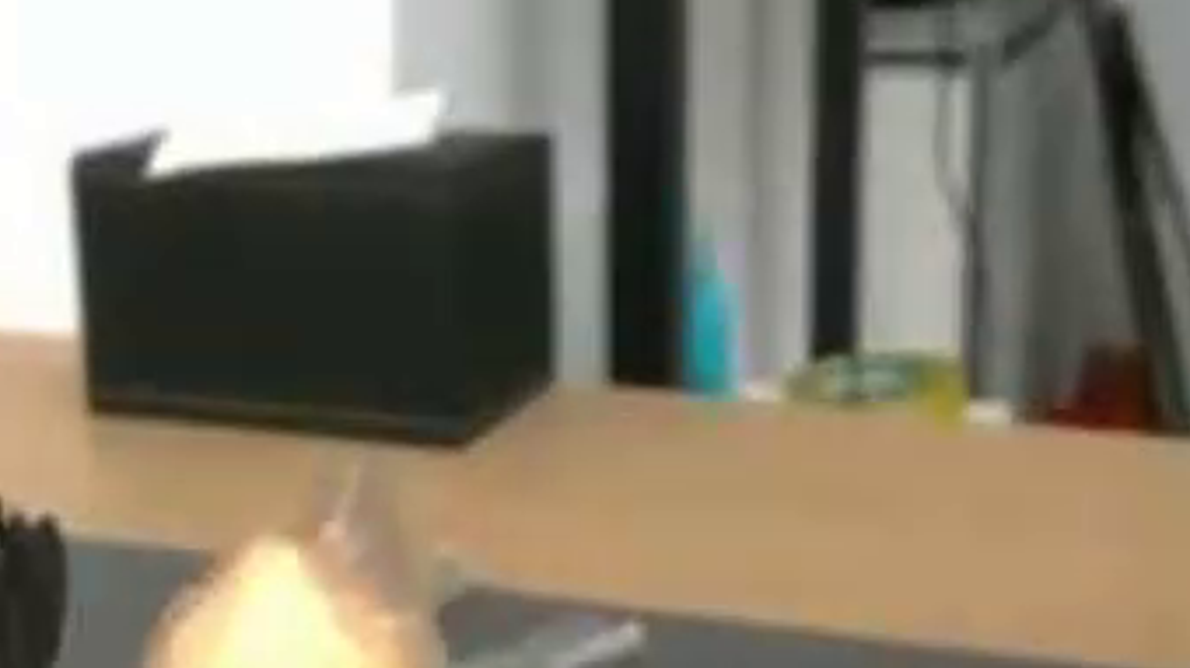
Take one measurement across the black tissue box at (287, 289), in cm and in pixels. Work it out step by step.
True size ≈ 23.5 cm
Edge pixels: (83, 292), (555, 287)
Size in pixels = sqrt((555 - 83)^2 + (292 - 287)^2) = 472 px
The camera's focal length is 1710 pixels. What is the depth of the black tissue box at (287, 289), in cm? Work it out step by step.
Depth = focal length * true size / size in pixels = 1710 * 23.5 / 472 = 85.1 cm
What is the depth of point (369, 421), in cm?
81.6
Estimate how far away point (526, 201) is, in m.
0.853
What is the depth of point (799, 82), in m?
1.508
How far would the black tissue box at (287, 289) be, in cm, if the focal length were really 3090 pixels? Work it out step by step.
Depth = focal length * true size / size in pixels = 3090 * 23.5 / 472 = 153.8 cm
